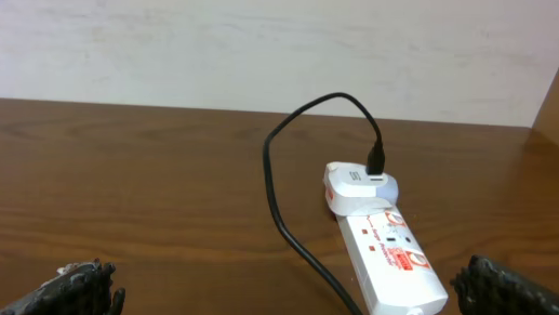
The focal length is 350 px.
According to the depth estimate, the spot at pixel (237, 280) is 0.297m from the camera.
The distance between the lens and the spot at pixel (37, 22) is 0.521m.
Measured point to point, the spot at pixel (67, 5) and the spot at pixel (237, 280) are 0.480m apart.
